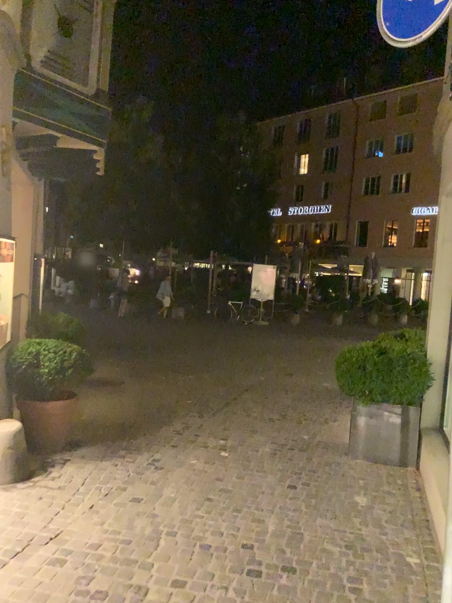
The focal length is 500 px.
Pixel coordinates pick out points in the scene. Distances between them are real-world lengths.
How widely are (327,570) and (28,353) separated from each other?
298cm

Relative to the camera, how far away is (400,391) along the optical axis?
14.9 feet

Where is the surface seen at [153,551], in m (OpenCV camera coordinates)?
(-0.42, 1.50, 2.95)

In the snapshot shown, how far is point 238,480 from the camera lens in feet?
13.3

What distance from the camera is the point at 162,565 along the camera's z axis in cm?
281

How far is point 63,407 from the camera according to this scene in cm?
454

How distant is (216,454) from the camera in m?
4.63

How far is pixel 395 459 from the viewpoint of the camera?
471cm

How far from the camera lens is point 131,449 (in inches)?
183

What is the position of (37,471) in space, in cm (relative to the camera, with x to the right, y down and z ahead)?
(-152, 143, 408)

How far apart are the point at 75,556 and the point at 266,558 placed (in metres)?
1.09

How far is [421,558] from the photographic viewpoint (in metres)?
3.04

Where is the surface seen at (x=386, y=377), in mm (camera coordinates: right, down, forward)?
(1493, 760, 4664)

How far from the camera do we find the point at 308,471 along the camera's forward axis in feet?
14.3

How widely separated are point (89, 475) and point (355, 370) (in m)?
2.62
